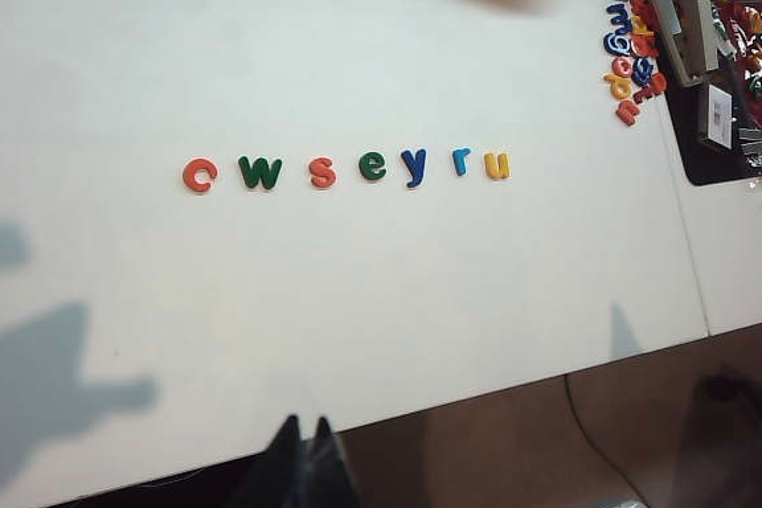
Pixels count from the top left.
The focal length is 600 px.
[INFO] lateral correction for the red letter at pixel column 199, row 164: Left
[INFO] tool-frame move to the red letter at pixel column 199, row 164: Left: 11.6 cm / down: 11.3 cm / forward: 33.3 cm
